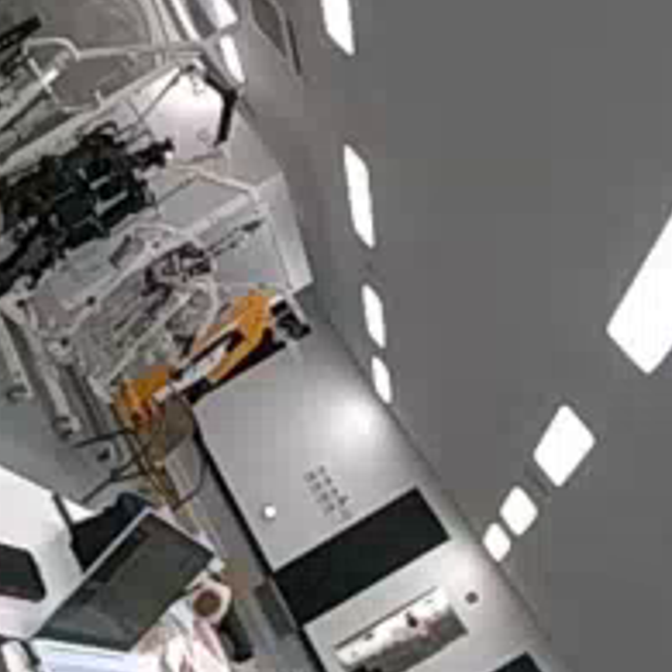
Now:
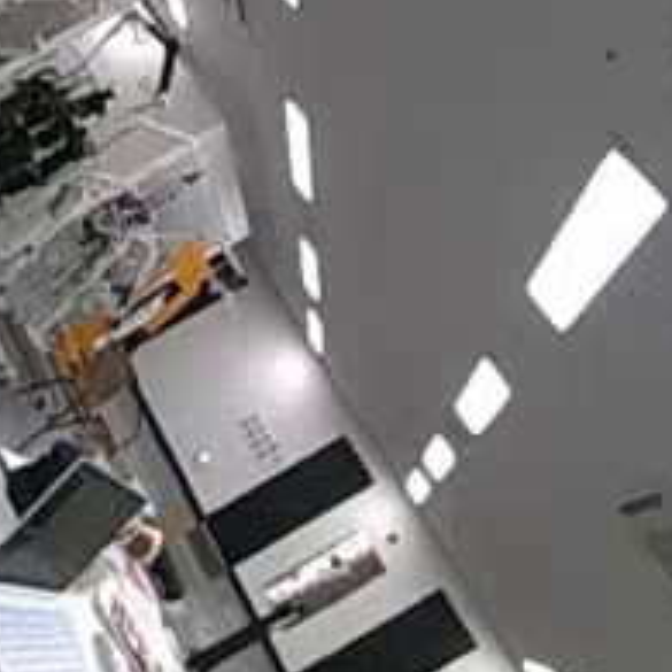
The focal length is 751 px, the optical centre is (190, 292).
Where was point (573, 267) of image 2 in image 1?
[657, 305]
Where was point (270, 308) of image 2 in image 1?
[335, 356]
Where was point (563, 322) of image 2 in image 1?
[648, 363]
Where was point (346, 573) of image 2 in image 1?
[423, 634]
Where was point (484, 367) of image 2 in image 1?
[564, 414]
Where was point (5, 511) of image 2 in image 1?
[69, 566]
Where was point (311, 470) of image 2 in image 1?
[382, 524]
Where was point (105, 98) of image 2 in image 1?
[163, 149]
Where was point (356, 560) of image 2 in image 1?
[434, 619]
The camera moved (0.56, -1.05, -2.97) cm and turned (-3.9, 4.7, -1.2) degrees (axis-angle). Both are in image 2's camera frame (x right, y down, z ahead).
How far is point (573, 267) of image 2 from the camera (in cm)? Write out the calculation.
In image 1: (657, 305)
Lens distortion: small
Corrected for the turn = (657, 305) rotated by (3.9, -4.7, 1.2) degrees = (576, 263)
Disparity in y = 263 - 267 = -4 px, too small to triangulate
Estimated depth ≈ 307.8 cm
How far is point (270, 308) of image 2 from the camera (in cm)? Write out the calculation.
In image 1: (335, 356)
Lens distortion: small
Corrected for the turn = (335, 356) rotated by (3.9, -4.7, 1.2) degrees = (271, 307)
Disparity in x = 271 - 270 = 1 px, too small to triangulate
Estimated depth ≈ 887.5 cm
